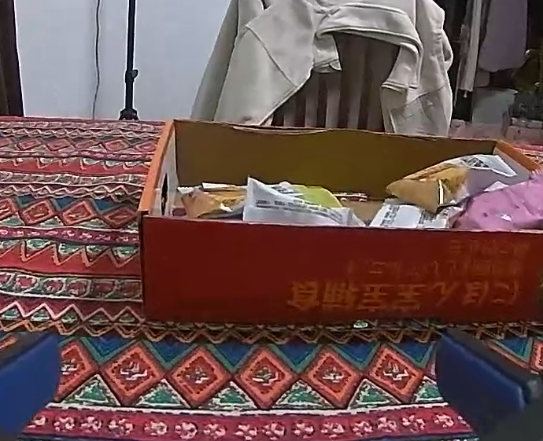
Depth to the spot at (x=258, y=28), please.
4.2 feet.

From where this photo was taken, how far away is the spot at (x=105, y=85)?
6.2 feet.

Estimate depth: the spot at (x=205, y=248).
1.1 feet.

